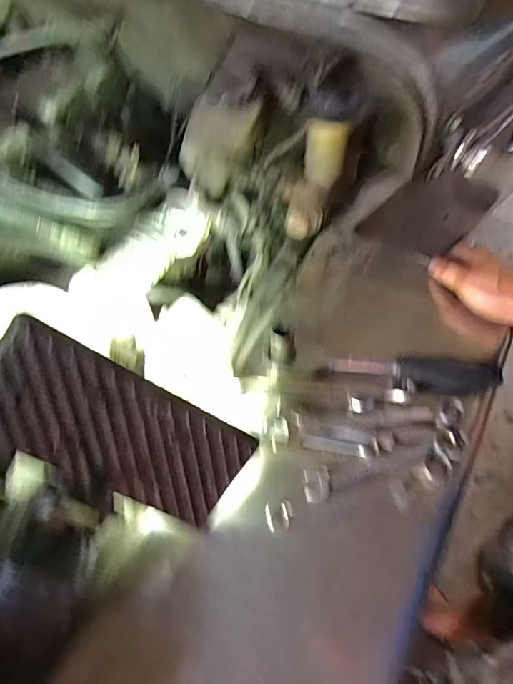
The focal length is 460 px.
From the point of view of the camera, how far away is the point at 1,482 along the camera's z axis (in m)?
0.44

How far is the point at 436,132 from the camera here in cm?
60.4

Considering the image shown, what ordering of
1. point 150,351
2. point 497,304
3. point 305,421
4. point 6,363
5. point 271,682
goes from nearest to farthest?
1. point 6,363
2. point 271,682
3. point 305,421
4. point 497,304
5. point 150,351

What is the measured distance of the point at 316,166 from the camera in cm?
52.2

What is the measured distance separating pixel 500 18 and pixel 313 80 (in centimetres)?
29.2

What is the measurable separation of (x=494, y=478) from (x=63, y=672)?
1120 mm

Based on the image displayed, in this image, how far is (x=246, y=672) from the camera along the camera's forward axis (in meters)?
0.36

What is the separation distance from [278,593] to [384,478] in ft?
0.46

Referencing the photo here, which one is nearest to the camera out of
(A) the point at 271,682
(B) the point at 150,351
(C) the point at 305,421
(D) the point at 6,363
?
(D) the point at 6,363

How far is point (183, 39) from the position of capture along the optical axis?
2.494 feet

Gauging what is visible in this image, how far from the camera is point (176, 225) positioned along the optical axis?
0.59 meters

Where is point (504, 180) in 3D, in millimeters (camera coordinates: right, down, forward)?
(725, -469, 1389)

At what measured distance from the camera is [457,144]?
651 millimetres

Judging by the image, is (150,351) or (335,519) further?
(150,351)

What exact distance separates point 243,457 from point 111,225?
39.0 centimetres

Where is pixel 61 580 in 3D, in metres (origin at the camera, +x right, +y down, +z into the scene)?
(-0.139, 0.170, 0.322)

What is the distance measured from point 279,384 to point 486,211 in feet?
4.21

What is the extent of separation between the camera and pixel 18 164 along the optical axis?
66.3cm

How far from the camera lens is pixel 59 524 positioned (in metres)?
0.34

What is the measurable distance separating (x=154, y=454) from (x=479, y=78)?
0.72 m

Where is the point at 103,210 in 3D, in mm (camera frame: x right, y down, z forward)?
(-199, -170, 617)

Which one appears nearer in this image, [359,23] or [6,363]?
[6,363]

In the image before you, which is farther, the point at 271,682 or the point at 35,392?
the point at 271,682
